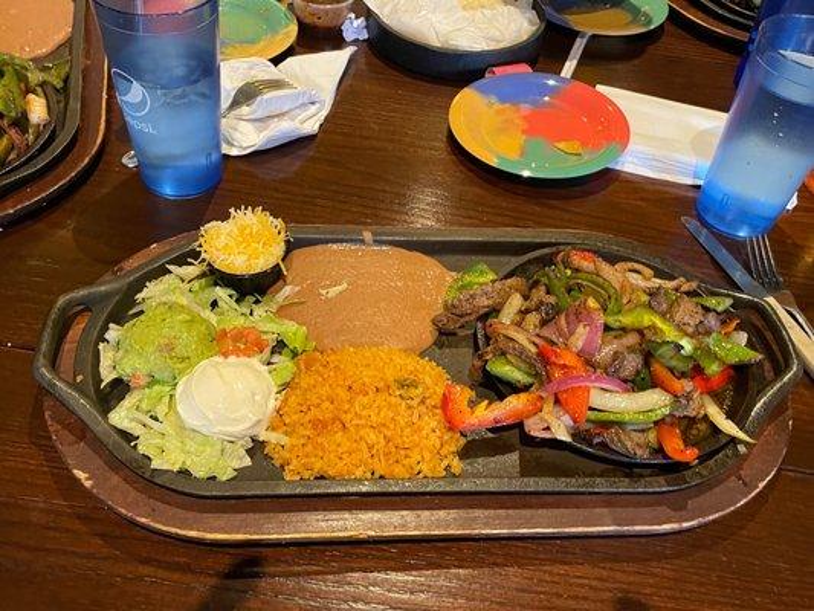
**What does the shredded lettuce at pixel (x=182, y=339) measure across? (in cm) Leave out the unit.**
10.4

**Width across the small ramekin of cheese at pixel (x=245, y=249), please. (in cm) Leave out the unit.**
5.3

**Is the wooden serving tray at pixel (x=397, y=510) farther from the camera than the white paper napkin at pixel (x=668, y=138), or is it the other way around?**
white paper napkin

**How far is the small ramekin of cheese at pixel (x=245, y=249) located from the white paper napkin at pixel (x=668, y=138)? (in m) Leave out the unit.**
0.354

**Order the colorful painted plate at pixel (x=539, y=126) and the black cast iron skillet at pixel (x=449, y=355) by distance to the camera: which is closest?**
black cast iron skillet

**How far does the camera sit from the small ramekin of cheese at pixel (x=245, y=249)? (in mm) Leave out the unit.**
717

